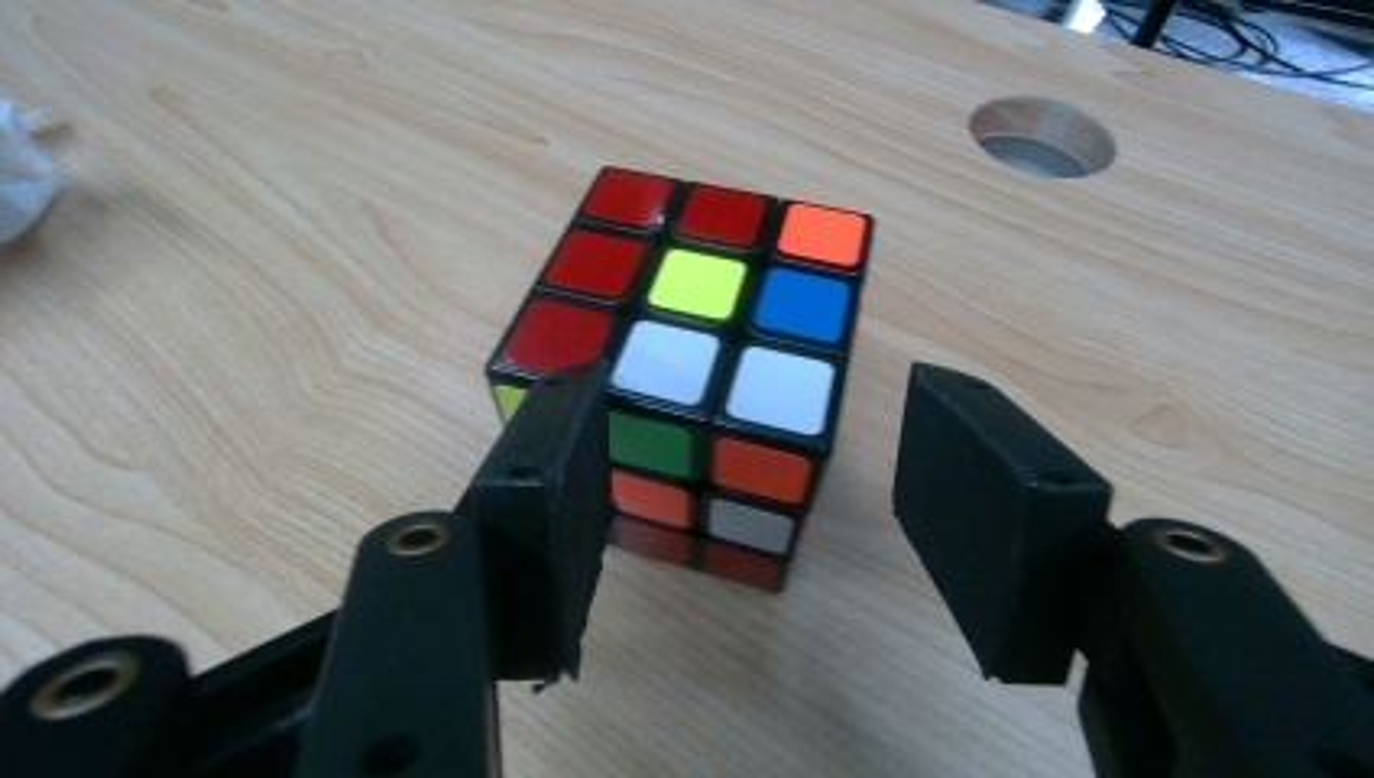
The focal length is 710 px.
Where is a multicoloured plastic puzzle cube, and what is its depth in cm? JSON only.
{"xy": [698, 283], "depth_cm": 10.4}
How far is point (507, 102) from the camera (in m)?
0.26
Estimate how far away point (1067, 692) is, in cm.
13.5
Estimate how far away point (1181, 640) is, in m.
0.06
